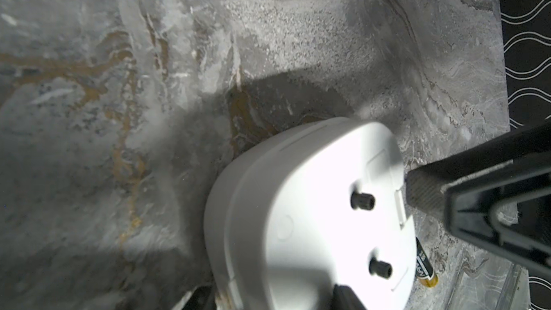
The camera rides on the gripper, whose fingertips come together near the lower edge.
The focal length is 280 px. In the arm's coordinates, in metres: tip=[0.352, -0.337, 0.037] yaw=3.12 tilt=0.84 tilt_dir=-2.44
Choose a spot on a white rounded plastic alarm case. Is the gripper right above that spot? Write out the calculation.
White rounded plastic alarm case: at (292, 242)
Spot straight below the gripper: (274, 304)
Gap right in the image: about -0.006 m (measured in the arm's xy plane; from this camera angle, the point appears right of the landing spot)
Gap up in the image: about 0.024 m
Image right, in the arm's axes = (cos(yaw), sin(yaw)) = (cos(3.12), sin(3.12)) = (-1.000, 0.022)
Image up, in the arm's axes = (-sin(yaw), cos(yaw)) = (-0.022, -1.000)
Move = gap right * image right + gap up * image up = -0.006 * (-1.000, 0.022) + 0.024 * (-0.022, -1.000) = (0.005, -0.024) m
New position = tip + move = (0.352, -0.337) + (0.005, -0.024) = (0.357, -0.361) m
Distance to move = sqrt(0.005^2 + (-0.024)^2) = 0.025 m
Lined up (within 0.02 m)? 0.025 >= 0.02, so no
